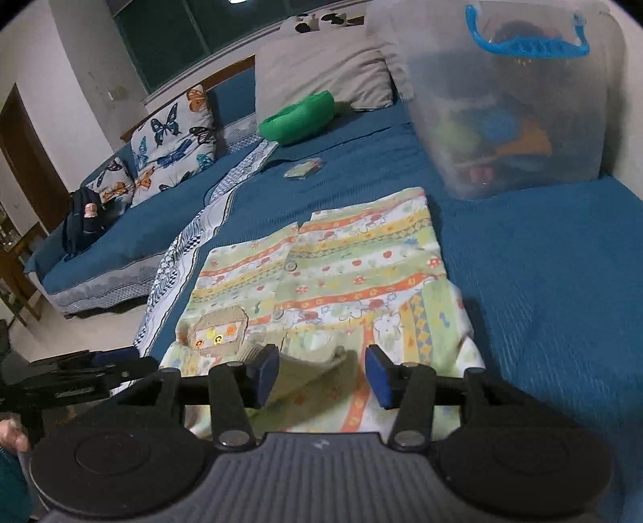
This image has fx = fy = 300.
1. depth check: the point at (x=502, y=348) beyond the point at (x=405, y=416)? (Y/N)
Y.
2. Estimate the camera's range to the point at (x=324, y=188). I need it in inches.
Approximately 18.8 inches.
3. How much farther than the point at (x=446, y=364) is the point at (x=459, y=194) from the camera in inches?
Approximately 6.4 inches.
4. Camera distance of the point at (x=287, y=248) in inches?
Approximately 14.9 inches.
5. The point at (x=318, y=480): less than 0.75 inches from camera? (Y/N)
N.
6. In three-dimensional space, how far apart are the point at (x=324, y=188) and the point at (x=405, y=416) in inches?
Approximately 17.8 inches.
